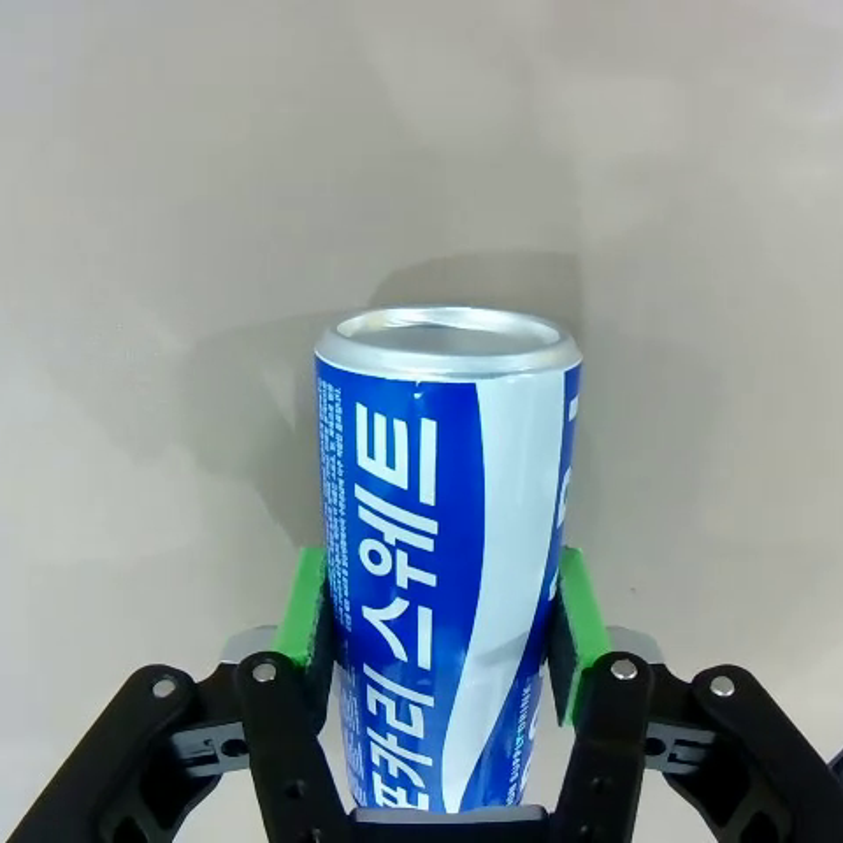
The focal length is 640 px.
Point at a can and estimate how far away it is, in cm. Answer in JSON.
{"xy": [441, 529], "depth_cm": 10.5}
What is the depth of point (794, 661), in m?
0.21
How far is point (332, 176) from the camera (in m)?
0.13
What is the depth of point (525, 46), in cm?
12.6
